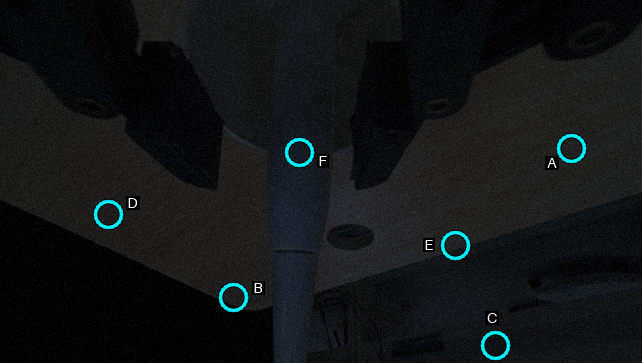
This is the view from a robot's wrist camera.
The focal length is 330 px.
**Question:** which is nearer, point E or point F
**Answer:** Point F.

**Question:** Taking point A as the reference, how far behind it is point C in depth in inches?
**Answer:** I'd say 34.1 inches.

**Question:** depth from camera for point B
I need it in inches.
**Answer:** The camera is 18.0 inches from point B.

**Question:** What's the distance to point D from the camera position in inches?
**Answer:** Looks like 13.0 inches.

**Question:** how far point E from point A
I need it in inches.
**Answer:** roughly 5.8 inches

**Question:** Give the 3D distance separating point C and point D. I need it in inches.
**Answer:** It's about 49.1 inches.

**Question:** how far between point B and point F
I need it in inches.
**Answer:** Roughly 16.4 inches in a straight line.

